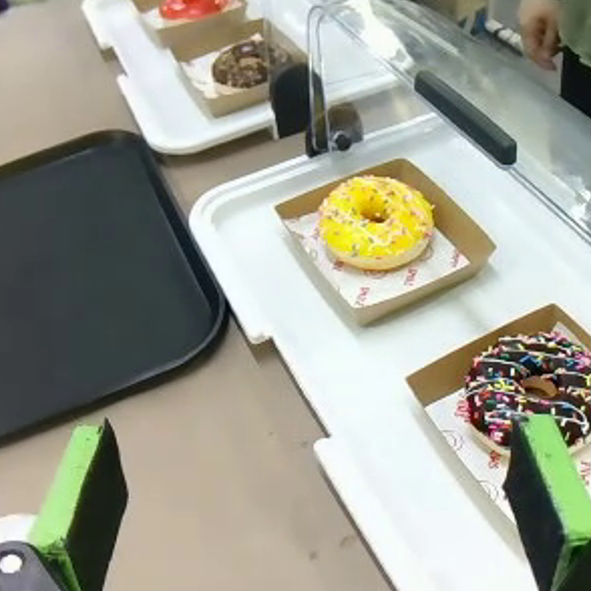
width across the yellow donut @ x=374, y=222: 9 cm
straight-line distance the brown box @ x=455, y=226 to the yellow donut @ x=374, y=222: 6 cm
